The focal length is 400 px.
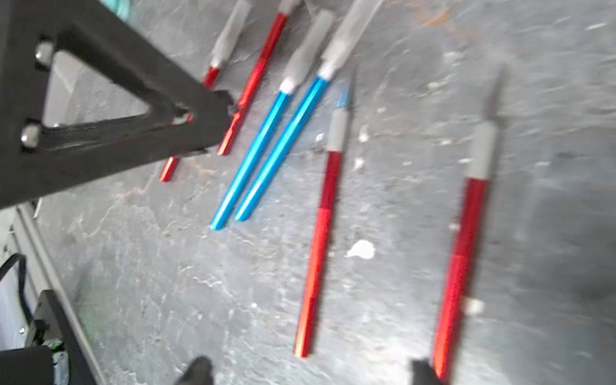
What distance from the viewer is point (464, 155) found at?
0.521 feet

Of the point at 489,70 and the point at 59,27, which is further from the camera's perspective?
the point at 489,70

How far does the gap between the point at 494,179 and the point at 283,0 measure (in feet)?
0.526

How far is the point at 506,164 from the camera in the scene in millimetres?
148

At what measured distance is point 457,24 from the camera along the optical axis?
0.545 feet

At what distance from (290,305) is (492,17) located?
158mm

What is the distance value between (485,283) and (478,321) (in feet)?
0.043

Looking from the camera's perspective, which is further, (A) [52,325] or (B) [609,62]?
(A) [52,325]

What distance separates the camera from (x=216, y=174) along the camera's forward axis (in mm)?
268

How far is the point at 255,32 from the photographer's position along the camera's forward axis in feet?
0.858

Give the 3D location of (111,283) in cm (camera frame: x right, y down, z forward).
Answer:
(-16.5, 6.9, 34.5)

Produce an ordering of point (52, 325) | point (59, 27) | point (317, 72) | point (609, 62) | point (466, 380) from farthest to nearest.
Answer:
point (52, 325) > point (317, 72) > point (466, 380) > point (609, 62) > point (59, 27)

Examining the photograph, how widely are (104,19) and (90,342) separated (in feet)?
1.047

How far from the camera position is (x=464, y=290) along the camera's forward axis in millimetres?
151

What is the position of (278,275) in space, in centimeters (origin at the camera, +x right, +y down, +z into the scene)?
(-1.6, 4.0, 21.9)

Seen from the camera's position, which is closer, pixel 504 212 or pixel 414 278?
pixel 504 212

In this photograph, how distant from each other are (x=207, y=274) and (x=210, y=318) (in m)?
0.025

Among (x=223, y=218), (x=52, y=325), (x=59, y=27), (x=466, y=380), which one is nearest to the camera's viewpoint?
(x=59, y=27)

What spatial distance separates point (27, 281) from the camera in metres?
0.480

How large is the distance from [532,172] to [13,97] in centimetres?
16.2

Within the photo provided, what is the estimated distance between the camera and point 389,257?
0.176 m

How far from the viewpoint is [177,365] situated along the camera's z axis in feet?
0.883

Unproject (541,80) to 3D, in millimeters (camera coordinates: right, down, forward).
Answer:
(87, -39, 142)
